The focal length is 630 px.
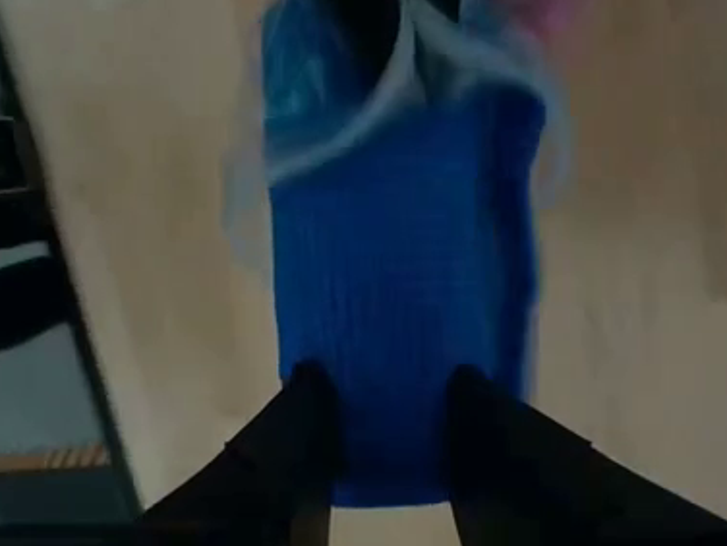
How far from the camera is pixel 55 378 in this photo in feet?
5.318

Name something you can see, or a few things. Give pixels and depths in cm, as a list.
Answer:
- bandage (401, 299): 9.3 cm

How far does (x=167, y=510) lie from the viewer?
0.194 feet

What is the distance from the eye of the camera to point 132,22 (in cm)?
31.3

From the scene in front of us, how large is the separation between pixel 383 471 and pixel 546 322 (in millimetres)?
181

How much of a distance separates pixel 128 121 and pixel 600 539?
32.8 centimetres

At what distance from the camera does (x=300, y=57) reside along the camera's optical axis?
91 millimetres

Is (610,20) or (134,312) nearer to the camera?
(610,20)

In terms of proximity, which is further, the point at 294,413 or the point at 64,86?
the point at 64,86

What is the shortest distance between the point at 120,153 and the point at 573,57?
0.769 ft

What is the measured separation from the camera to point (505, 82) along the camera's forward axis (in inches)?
3.83

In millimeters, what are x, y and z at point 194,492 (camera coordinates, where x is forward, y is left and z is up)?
(61, 17, -22)

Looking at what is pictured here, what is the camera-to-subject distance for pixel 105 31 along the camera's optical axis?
12.68 inches

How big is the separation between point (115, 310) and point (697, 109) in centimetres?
31.2

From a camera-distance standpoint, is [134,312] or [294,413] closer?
[294,413]

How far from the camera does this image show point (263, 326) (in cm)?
32.2

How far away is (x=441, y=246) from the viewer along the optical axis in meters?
0.094

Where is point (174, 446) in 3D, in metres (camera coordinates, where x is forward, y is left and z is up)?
(0.374, 0.115, -0.105)
